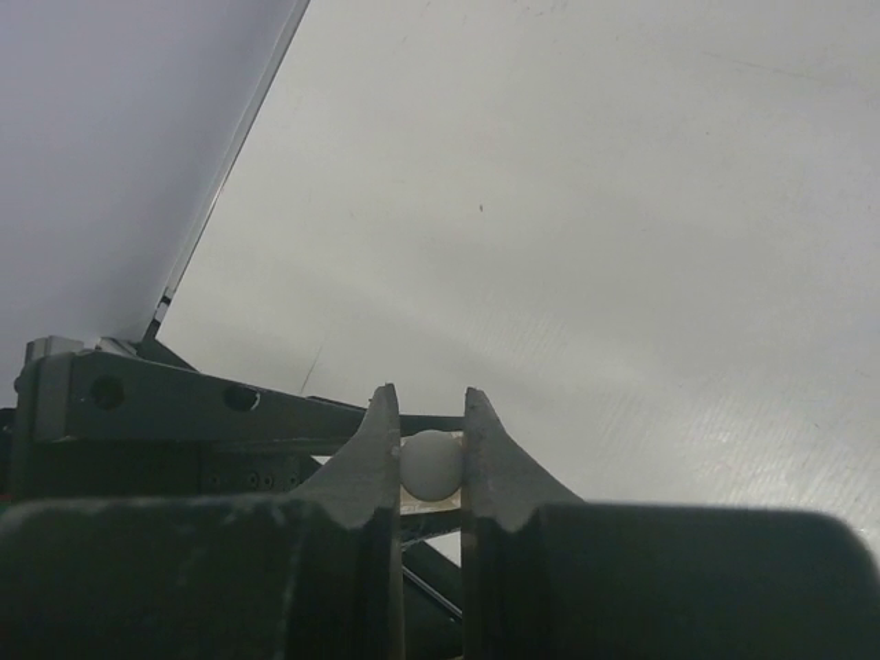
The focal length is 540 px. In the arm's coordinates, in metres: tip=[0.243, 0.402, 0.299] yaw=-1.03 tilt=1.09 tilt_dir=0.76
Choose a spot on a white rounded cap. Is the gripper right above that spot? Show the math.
White rounded cap: at (432, 464)
Spot straight below the gripper: (586, 415)
Gap right in the image: about 0.010 m (measured in the arm's xy plane; from this camera angle, the point appears left of the landing spot)
Gap up in the image: about -0.016 m
Image right, in the arm's axes = (cos(yaw), sin(yaw)) = (cos(-1.03), sin(-1.03)) = (0.515, -0.857)
Image up, in the arm's axes = (-sin(yaw), cos(yaw)) = (0.857, 0.515)
Move = gap right * image right + gap up * image up = 0.010 * (0.515, -0.857) + (-0.016) * (0.857, 0.515) = (-0.009, -0.017) m
New position = tip + move = (0.243, 0.402) + (-0.009, -0.017) = (0.234, 0.385) m
Distance to move = sqrt((-0.009)^2 + (-0.017)^2) = 0.019 m
Lined up (within 0.02 m)? 0.019 < 0.02, so yes
